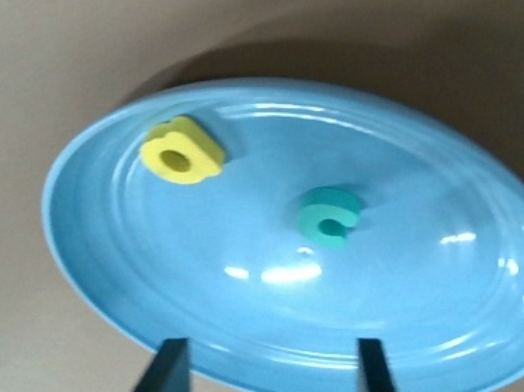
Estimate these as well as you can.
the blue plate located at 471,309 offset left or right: 7.9 cm right.
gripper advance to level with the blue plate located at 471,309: 6.1 cm.
